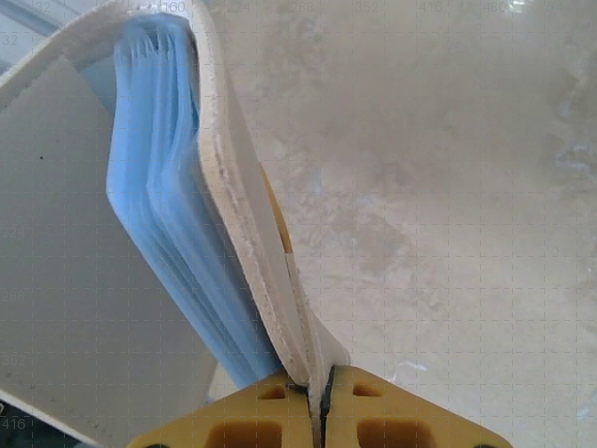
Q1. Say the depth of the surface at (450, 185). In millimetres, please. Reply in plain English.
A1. Measured from the camera, the surface at (450, 185) is 320 mm away.

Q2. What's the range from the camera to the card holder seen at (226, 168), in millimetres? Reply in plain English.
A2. Along the camera's viewing axis, the card holder seen at (226, 168) is 65 mm out.

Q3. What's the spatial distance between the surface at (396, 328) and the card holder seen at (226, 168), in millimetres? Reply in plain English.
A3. The distance of the surface at (396, 328) from the card holder seen at (226, 168) is about 279 mm.

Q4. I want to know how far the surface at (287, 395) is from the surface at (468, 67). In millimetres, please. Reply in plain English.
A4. Measured point to point, the surface at (287, 395) and the surface at (468, 67) are 319 mm apart.

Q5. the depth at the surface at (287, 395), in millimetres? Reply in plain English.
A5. The camera depth at the surface at (287, 395) is 79 mm.

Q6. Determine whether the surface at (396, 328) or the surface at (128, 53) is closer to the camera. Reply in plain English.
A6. Comparing the surface at (396, 328) with the surface at (128, 53), the nearer to the camera is the surface at (128, 53).

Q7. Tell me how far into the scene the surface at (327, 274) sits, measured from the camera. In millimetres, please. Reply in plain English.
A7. The camera depth at the surface at (327, 274) is 373 mm.

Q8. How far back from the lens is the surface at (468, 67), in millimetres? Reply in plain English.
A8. The estimated depth of the surface at (468, 67) from the camera is 334 mm.

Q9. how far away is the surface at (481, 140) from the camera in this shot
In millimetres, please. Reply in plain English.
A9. The surface at (481, 140) lies at roughly 312 mm from the camera.

